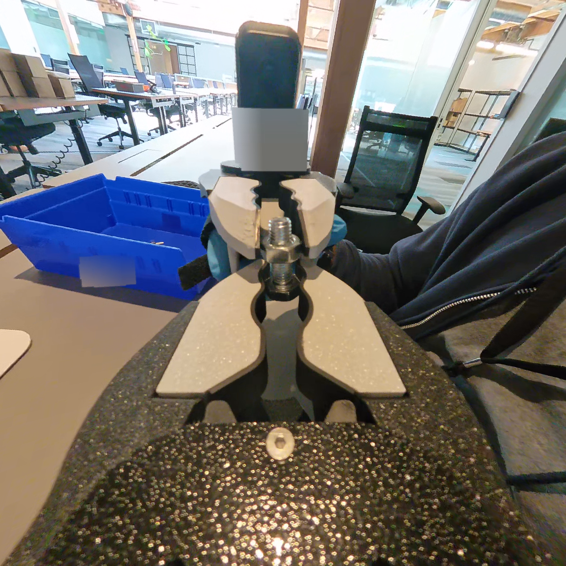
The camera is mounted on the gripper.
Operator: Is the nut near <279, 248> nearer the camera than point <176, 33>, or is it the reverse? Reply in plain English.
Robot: the nut near <279, 248>
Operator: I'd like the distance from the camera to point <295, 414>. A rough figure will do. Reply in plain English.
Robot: Its depth is about 26 centimetres.
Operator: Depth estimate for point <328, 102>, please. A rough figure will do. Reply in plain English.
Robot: Roughly 143 centimetres from the viewpoint.
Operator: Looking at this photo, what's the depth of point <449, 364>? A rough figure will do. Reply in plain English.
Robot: Looks like 25 centimetres.
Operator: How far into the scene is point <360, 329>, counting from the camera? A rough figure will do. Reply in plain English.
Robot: It's roughly 8 centimetres from the lens.
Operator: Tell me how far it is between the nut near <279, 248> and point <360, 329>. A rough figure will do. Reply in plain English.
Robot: Around 4 centimetres.
